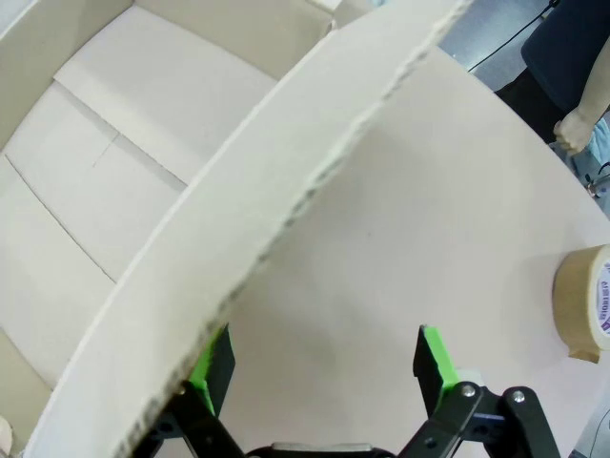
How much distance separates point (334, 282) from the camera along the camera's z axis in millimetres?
262

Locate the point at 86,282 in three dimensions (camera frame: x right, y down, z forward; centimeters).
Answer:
(-18.1, 3.8, 23.9)

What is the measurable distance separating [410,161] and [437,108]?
7.0 centimetres

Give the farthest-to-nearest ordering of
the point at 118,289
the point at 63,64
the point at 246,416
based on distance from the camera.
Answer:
the point at 63,64 > the point at 246,416 > the point at 118,289

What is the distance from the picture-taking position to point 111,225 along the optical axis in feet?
0.818

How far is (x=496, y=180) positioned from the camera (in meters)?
0.293

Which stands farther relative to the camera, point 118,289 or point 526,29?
point 526,29

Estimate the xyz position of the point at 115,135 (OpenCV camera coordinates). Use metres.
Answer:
(-0.168, -0.090, 0.261)

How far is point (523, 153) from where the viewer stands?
303 millimetres

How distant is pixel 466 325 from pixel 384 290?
0.084 m

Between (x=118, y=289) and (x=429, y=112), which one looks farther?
(x=429, y=112)

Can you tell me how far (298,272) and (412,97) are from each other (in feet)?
0.647

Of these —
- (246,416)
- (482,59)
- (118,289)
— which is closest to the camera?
(118,289)

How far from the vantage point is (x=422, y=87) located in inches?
11.87

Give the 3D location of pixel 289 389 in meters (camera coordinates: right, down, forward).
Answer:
(-0.012, 0.118, 0.245)

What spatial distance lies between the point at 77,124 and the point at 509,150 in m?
0.429

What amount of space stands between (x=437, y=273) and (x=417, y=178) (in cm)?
8.3

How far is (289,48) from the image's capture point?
234mm

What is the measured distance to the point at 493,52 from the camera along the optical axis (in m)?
1.400

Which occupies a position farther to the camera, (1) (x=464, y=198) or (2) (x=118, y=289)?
(1) (x=464, y=198)

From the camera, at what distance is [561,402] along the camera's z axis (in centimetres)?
26.3

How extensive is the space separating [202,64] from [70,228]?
19.0cm

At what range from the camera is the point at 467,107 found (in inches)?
11.97
